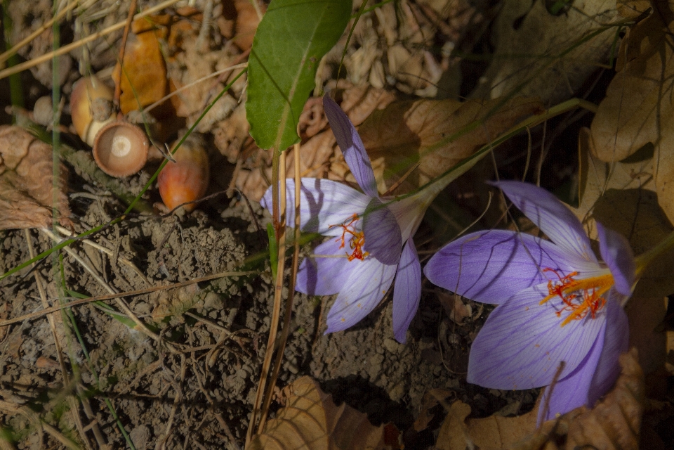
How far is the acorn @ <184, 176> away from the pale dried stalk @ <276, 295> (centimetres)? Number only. 4.8
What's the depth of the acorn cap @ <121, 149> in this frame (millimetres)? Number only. 194
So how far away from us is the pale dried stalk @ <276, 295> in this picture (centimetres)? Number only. 17.5
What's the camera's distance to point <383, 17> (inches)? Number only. 8.0
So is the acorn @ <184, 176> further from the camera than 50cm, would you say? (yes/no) No.
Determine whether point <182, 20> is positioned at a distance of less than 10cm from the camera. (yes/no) No.
